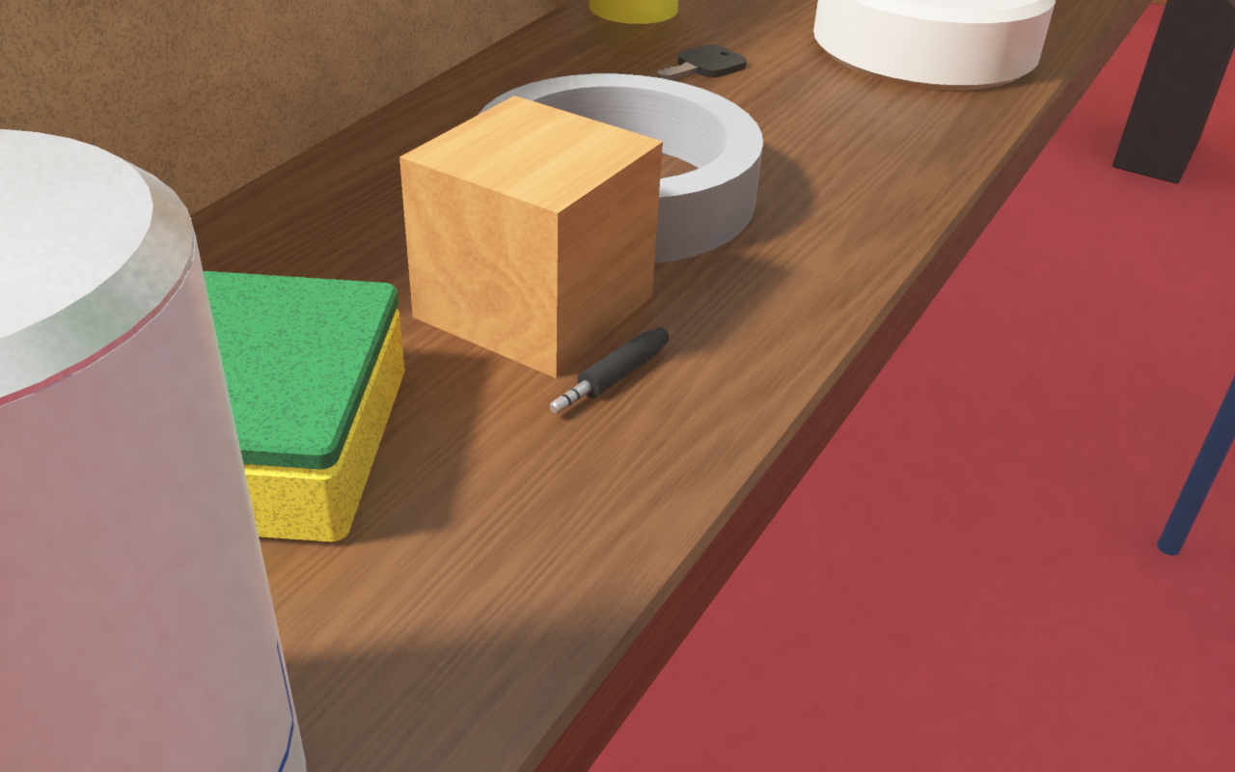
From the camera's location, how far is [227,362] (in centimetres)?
26.9

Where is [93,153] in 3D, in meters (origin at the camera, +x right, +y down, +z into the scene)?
(-0.069, -0.031, 0.150)

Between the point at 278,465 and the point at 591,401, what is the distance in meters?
0.092

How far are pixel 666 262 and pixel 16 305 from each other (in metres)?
0.263

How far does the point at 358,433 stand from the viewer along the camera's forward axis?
0.267 m

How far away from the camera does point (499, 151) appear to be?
1.027 feet

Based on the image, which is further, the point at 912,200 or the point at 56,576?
the point at 912,200

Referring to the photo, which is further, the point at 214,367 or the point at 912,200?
the point at 912,200

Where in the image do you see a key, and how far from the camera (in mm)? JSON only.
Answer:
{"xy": [705, 63], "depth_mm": 500}

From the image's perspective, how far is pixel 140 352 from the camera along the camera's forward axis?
128 millimetres

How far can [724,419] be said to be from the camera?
0.307 m

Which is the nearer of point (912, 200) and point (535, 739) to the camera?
point (535, 739)

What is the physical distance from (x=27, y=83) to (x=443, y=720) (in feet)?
0.702

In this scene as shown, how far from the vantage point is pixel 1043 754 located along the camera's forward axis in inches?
46.91

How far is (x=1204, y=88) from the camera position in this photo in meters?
2.156

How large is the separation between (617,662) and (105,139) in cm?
22.6

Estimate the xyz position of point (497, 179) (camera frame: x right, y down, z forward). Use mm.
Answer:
(-32, -54, 300)

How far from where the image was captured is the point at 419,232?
319mm
